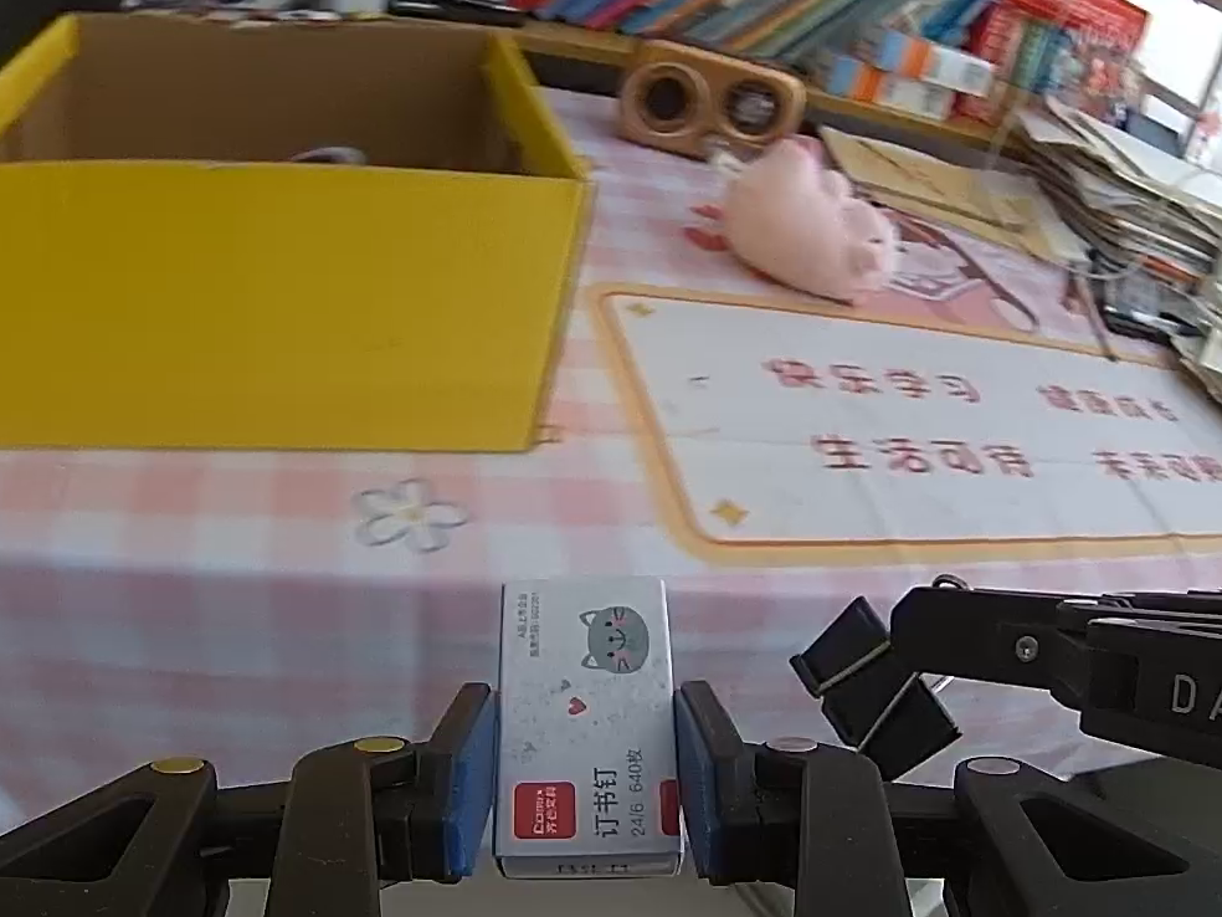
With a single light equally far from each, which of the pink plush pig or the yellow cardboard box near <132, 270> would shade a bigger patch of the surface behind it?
the yellow cardboard box
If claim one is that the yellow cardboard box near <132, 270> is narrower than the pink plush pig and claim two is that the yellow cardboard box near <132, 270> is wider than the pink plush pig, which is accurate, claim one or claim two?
claim two
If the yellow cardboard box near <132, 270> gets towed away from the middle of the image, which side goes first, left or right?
left
